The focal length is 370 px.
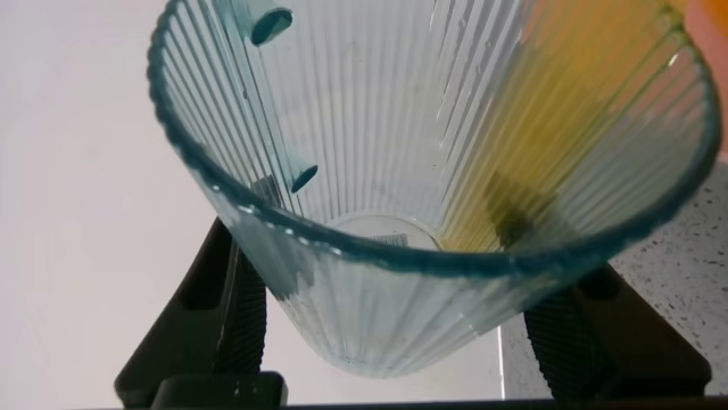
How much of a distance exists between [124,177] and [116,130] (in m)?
0.046

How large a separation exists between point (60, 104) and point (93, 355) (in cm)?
25.9

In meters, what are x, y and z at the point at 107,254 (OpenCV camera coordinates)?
(-0.254, 0.052, 0.370)

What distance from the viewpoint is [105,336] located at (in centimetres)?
38.0

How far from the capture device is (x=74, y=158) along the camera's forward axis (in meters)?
0.361

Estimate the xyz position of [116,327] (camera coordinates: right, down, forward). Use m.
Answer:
(-0.251, 0.129, 0.380)

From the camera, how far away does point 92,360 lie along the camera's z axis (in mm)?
381

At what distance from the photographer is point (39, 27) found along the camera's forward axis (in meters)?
0.354

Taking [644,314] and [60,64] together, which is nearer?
[644,314]

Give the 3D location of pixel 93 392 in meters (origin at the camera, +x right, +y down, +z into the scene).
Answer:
(-0.279, 0.200, 0.385)

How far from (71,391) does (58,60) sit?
337 mm

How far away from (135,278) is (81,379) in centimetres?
12.6

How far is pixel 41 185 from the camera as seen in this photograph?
362 mm

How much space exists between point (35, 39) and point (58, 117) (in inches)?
3.05

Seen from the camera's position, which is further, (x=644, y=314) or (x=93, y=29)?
(x=93, y=29)

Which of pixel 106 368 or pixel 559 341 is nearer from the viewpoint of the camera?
pixel 559 341

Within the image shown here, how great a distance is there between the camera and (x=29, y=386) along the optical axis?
0.377 m

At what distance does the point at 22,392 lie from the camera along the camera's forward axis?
14.82 inches

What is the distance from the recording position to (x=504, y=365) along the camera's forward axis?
1.371ft

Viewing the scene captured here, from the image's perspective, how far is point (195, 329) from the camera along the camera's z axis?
0.068 meters

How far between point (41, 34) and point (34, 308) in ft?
0.892
